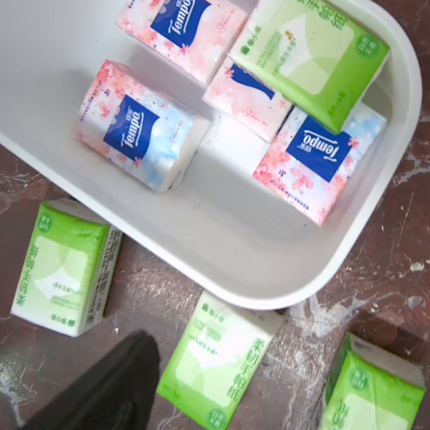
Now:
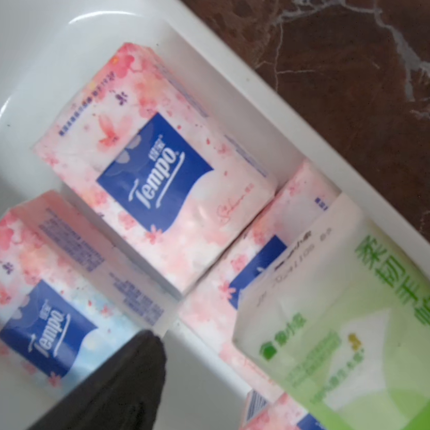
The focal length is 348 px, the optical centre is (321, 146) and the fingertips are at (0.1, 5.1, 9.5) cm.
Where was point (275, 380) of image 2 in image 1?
[251, 65]
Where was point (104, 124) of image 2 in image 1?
out of view
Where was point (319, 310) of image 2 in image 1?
[267, 21]
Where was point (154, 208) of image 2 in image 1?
[182, 33]
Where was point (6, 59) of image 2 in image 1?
out of view
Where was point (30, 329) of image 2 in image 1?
[121, 129]
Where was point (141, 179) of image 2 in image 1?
[173, 19]
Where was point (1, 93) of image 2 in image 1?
[91, 16]
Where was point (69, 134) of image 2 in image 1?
[134, 6]
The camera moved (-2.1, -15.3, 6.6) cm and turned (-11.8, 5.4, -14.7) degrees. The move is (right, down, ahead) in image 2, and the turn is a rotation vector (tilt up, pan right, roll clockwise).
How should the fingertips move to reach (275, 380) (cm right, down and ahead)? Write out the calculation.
In image 1: (251, 65)
Lens distortion: small
Corrected for the turn = (251, 65) rotated by (11.8, -5.4, 14.7) degrees = (245, -39)
Shift in y = -39 − 380 = -419 px
Pixels from centre = -39 − 146 = -185 px
Depth = (focal length × move down − pixels from centre × move ahead) ÷ shift = (348 × (-15.3) − (-185) × 6.6) ÷ (-419) = (-5324.4 − (-1221)) ÷ (-419) = -4103.4 ÷ (-419) = 9.8 cm
Right of the camera ≈ -1.3 cm
Down from the camera ≈ 6.1 cm
Offset = (right, down, depth) − fingertips = (-1.3, 6.1, 9.8) − (0.1, 5.1, 9.5) = (-1.4, 1.0, 0.3) cm
If I closed now, would that point be between the fingertips? maybe
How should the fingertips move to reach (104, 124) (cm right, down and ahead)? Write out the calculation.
In image 1: out of view, so can't triangulate
Depth by eye ≈ 12.3 cm
Right of the camera = (x − centre x) × depth ÷ focal length = (104 − 321) × 12.3 ÷ 348 = -7.7 cm
Down from the camera = (y − centre y) × depth ÷ focal length = (124 − 146) × 12.3 ÷ 348 = -0.8 cm
Offset = (right, down, depth) − fingertips = (-7.7, -0.8, 12.3) − (0.1, 5.1, 9.5) = (-7.8, -5.9, 2.8) cm
If I closed now, would that point be between the fingertips? no
